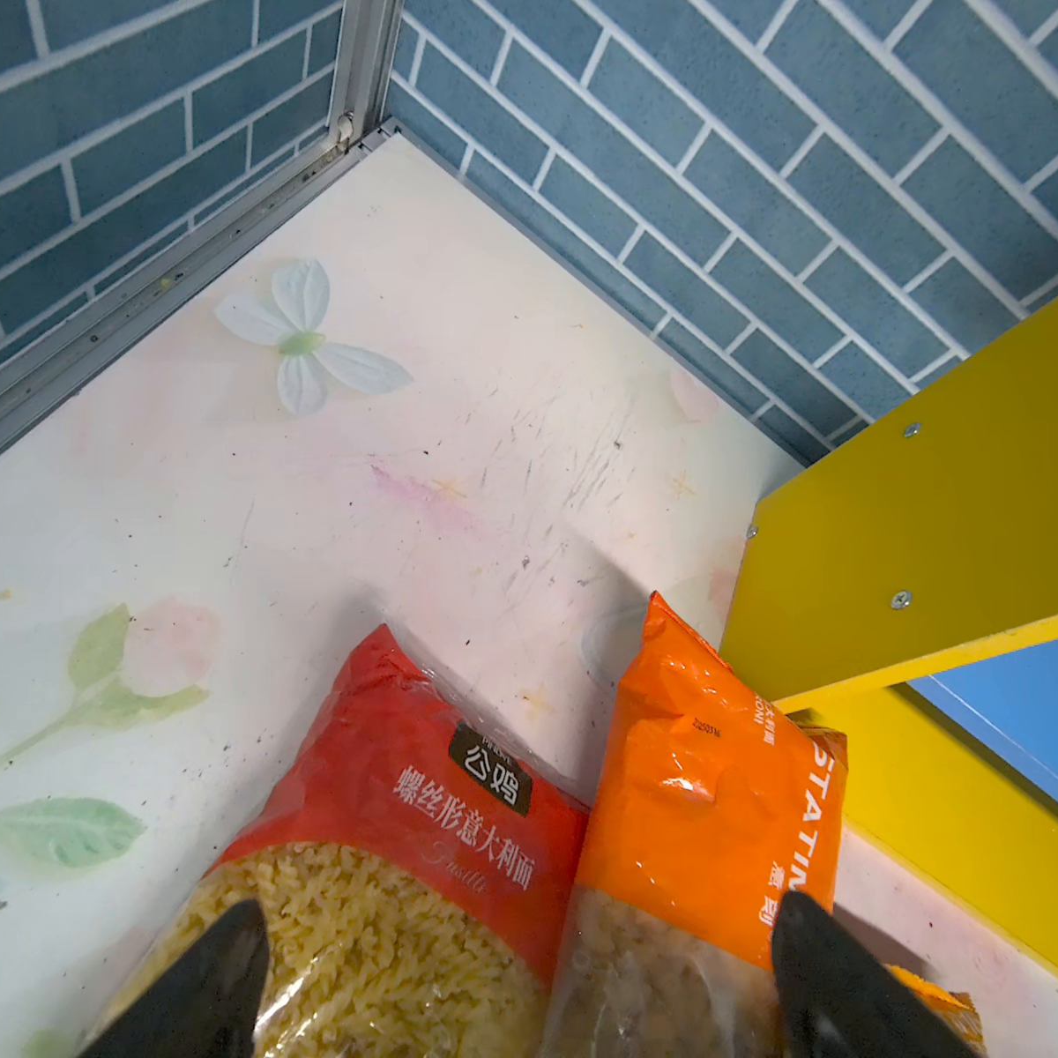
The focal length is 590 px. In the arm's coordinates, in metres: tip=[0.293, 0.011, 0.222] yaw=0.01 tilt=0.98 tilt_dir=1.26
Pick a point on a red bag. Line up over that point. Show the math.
Red bag: pixel (426, 826)
Going straight down, the gripper lands at: (327, 899)
Error right in the picture ≈ 0.037 m
Error up in the picture ≈ 0.025 m
Picture right, in the arm's axes = (cos(yaw), sin(yaw)) = (cos(0.01), sin(0.01)) = (1.000, 0.010)
Picture up, in the arm's axes = (-sin(yaw), cos(yaw)) = (-0.010, 1.000)
Move = error right * picture right + error up * picture up = 0.037 * (1.000, 0.010) + 0.025 * (-0.010, 1.000) = (0.037, 0.025) m
New position = tip + move = (0.293, 0.011) + (0.037, 0.025) = (0.330, 0.036) m
Distance to move = sqrt(0.037^2 + 0.025^2) = 0.045 m
Lined up to begin with (within 0.02 m)? 0.045 >= 0.02, so no
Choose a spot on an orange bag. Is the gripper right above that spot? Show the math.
Orange bag: pixel (699, 778)
Going straight down, the gripper lands at: (327, 899)
Error right in the picture ≈ 0.168 m
Error up in the picture ≈ 0.047 m
Picture right, in the arm's axes = (cos(yaw), sin(yaw)) = (cos(0.01), sin(0.01)) = (1.000, 0.010)
Picture up, in the arm's axes = (-sin(yaw), cos(yaw)) = (-0.010, 1.000)
Move = error right * picture right + error up * picture up = 0.168 * (1.000, 0.010) + 0.047 * (-0.010, 1.000) = (0.168, 0.049) m
New position = tip + move = (0.293, 0.011) + (0.168, 0.049) = (0.461, 0.060) m
Distance to move = sqrt(0.168^2 + 0.049^2) = 0.175 m
Lined up (within 0.02 m)? 0.175 >= 0.02, so no
